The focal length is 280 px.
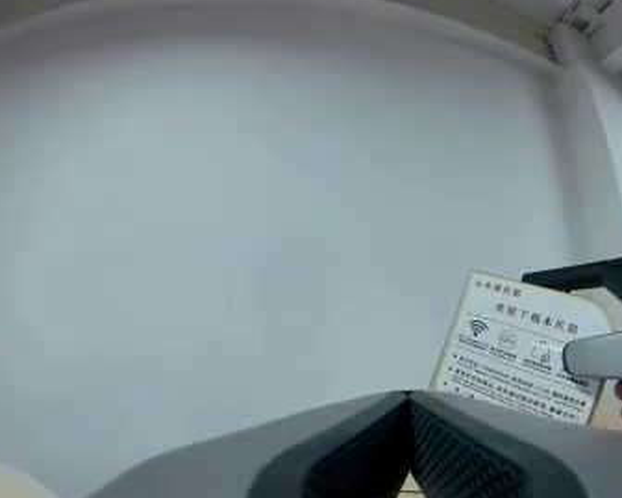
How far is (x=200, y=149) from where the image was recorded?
1.075 metres

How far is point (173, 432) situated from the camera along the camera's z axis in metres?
0.878

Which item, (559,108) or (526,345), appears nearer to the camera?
(526,345)

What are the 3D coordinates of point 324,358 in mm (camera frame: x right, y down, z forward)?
(35, 370, 921)

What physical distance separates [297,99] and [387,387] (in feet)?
3.874

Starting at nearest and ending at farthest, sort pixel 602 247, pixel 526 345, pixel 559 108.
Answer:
1. pixel 526 345
2. pixel 602 247
3. pixel 559 108

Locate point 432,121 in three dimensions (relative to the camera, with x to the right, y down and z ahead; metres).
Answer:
(0.508, -0.585, 1.105)

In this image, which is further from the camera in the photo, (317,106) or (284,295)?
(317,106)

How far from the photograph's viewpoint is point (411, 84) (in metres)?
1.142

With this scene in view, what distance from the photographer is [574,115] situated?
1061 millimetres

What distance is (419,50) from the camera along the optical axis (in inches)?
46.79

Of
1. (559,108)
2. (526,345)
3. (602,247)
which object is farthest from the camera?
(559,108)

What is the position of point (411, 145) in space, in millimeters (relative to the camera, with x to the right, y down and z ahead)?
(401, -444, 1080)

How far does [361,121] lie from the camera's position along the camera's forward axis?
109.9cm

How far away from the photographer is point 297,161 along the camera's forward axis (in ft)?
3.485

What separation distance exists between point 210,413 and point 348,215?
84.4 centimetres

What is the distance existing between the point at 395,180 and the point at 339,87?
485mm

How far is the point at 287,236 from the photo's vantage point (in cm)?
100.7

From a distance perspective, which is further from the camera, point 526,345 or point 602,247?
point 602,247

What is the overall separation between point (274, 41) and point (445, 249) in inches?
47.66

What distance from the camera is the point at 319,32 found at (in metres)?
1.196

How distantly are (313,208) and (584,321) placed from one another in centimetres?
94.2

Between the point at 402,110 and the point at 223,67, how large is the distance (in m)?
0.807
